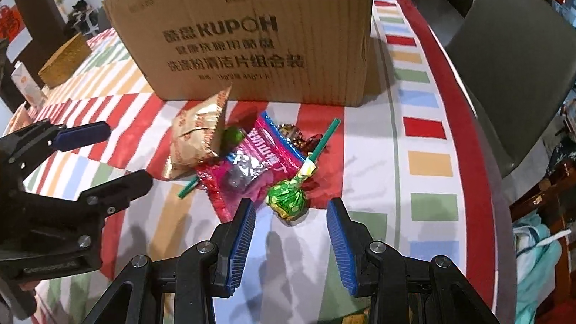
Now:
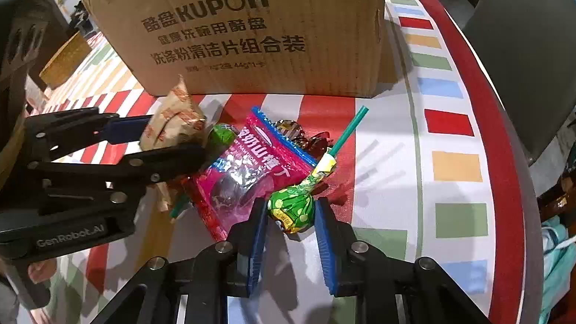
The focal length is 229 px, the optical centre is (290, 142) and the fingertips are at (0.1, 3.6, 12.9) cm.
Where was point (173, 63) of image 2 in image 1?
[187, 71]
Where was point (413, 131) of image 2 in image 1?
[392, 135]
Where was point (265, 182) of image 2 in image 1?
[266, 175]
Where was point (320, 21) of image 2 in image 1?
[319, 45]
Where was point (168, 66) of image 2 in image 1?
[182, 74]
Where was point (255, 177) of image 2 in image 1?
[259, 170]
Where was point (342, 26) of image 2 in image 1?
[336, 50]
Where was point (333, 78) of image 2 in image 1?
[327, 91]
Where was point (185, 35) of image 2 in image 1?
[202, 48]
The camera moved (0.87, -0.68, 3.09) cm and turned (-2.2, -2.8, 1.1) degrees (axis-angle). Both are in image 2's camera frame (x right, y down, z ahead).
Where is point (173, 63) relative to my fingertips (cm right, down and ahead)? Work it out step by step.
Match in image 1: (187, 71)
Lens distortion: too large to triangulate
Depth by eye ≈ 16.8 cm
Right of the camera ≈ -10.0 cm
Down from the camera ≈ -6.7 cm
Offset = (right, down, depth) - fingertips = (-10.0, -6.7, 16.8) - (0.1, 3.6, 12.9) = (-10.1, -10.3, 3.9) cm
Would the fingertips close on that exact spot? no
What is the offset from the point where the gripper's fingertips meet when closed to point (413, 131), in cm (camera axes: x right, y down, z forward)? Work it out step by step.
Match in image 1: (392, 135)
Lens distortion: too large to triangulate
Depth by eye ≈ 14.4 cm
Right of the camera ≈ 8.6 cm
Down from the camera ≈ -0.8 cm
Offset = (right, down, depth) - fingertips = (8.6, -0.8, 14.4) - (0.1, 3.6, 12.9) = (8.5, -4.4, 1.5) cm
Would the fingertips close on that exact spot? no
